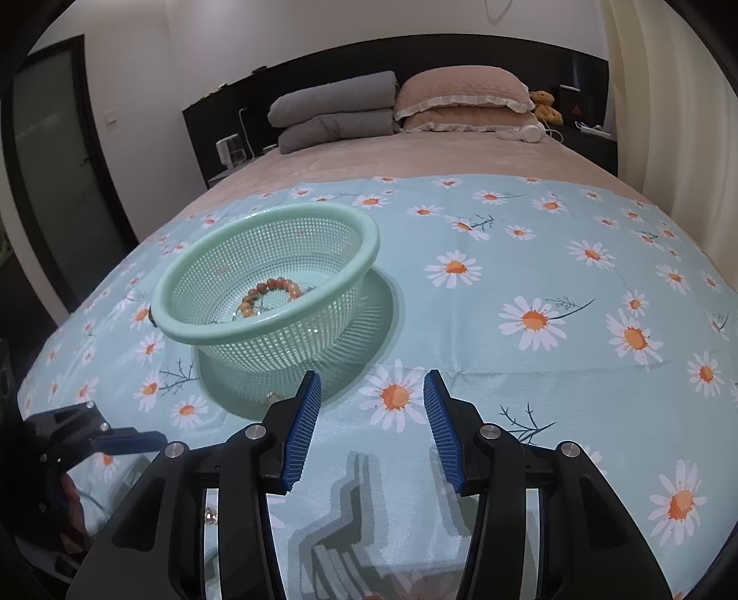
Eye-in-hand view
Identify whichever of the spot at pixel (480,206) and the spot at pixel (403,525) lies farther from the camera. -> Farther: the spot at pixel (480,206)
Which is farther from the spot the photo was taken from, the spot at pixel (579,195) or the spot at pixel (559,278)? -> The spot at pixel (579,195) is farther.
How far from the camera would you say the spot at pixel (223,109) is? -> That's 1468 mm.
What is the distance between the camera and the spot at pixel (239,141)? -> Its depth is about 1473 mm.
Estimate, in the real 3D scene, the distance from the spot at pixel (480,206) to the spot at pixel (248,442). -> The distance is about 422 mm.
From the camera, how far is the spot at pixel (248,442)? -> Maybe 70 mm.
